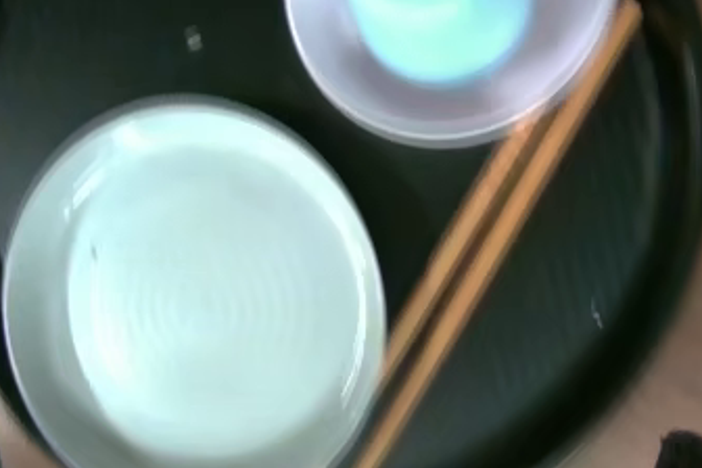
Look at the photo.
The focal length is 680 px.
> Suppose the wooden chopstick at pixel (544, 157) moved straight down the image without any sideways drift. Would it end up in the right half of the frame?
yes
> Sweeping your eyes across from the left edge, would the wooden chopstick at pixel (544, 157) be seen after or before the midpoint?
after
